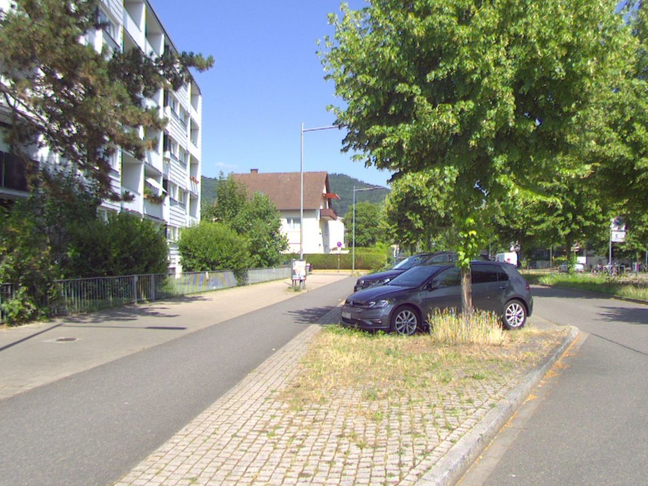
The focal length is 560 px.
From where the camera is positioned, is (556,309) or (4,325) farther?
(556,309)

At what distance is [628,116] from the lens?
61.2ft

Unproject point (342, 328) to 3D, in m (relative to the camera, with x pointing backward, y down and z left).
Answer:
(-11.42, 1.65, -0.37)

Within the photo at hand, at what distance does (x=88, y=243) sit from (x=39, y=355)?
9.10 meters

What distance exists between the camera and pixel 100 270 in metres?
16.0

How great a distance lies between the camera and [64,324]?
10.7 metres

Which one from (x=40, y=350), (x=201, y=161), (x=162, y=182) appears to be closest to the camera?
(x=40, y=350)

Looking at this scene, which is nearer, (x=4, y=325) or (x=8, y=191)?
(x=4, y=325)

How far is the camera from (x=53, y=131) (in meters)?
11.7

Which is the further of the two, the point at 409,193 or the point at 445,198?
the point at 409,193

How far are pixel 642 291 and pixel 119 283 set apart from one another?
657 inches

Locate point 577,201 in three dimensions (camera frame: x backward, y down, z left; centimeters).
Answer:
(-2890, -202, -1266)

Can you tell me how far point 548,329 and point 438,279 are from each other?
219 centimetres

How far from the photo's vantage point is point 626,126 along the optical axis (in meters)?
18.9

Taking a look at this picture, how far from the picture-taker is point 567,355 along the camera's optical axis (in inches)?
340

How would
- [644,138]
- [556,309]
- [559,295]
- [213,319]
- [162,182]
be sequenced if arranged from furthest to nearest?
[162,182], [559,295], [644,138], [556,309], [213,319]

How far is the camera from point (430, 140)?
8.62 meters

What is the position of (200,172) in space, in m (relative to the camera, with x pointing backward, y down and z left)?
(-44.54, -5.35, 9.84)

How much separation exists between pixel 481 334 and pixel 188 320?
250 inches

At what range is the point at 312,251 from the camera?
63475 mm

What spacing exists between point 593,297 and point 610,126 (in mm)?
5628

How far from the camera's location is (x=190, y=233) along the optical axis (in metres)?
25.1

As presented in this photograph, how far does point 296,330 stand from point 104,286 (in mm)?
7777
